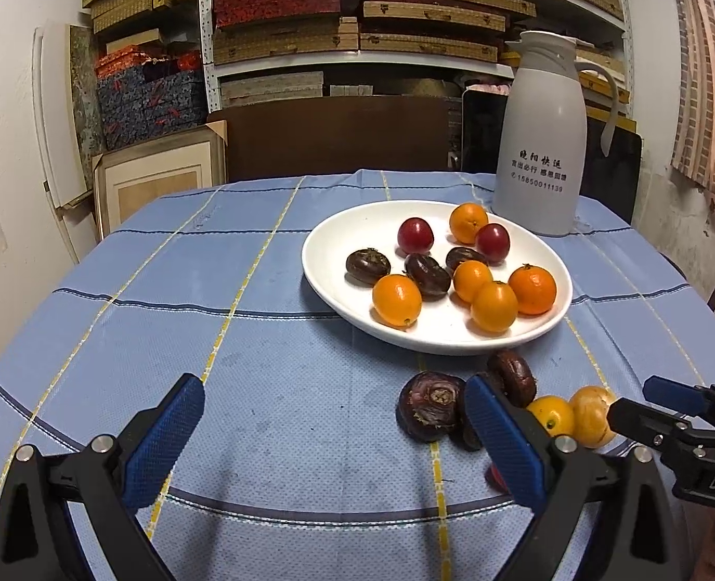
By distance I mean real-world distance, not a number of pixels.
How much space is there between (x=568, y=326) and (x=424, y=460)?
0.19 meters

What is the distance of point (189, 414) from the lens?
0.305 feet

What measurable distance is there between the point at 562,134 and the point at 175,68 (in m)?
1.47

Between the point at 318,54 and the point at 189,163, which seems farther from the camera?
the point at 189,163

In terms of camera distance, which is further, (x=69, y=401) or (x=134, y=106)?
(x=134, y=106)

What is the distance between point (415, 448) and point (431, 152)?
113.4 centimetres

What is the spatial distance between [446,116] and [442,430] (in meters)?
1.17

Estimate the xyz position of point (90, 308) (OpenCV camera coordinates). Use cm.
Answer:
(-29.4, 2.1, 26.3)

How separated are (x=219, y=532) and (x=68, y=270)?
54.97 inches

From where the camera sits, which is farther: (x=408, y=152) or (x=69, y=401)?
(x=408, y=152)

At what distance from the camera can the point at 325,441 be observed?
0.571ft

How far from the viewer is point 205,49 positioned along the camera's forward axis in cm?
83.1

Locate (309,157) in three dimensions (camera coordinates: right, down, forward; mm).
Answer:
(-169, -482, 1079)

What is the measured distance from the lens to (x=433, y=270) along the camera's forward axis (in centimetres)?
25.6

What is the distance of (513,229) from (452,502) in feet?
1.00

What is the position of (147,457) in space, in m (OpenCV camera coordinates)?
(-0.054, 0.045, 0.062)

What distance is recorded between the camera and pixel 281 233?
1.303 feet

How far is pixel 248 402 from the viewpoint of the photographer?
0.639 feet

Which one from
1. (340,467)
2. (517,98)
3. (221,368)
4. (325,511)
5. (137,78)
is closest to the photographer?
(325,511)

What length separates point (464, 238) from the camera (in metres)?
0.34

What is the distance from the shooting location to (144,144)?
0.96 meters

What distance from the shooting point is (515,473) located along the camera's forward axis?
0.07 meters

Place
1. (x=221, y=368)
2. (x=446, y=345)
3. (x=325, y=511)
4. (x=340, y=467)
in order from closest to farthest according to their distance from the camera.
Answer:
(x=325, y=511), (x=340, y=467), (x=446, y=345), (x=221, y=368)
